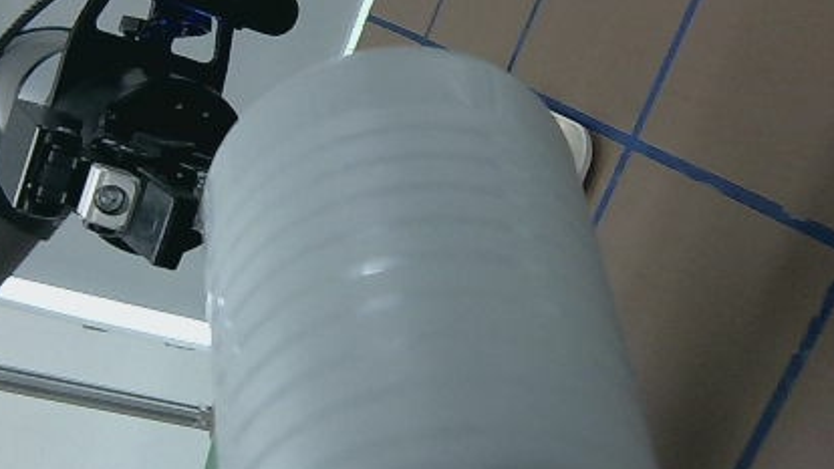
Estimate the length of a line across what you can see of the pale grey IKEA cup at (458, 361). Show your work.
Physical span ≈ 6.0 cm
Edges: (217, 375), (623, 353)
Span in pixels = √((623 − 217)² + (375 − 353)²) = 407 px
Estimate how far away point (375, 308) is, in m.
0.125
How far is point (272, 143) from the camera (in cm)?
15.2
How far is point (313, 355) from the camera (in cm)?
12.6
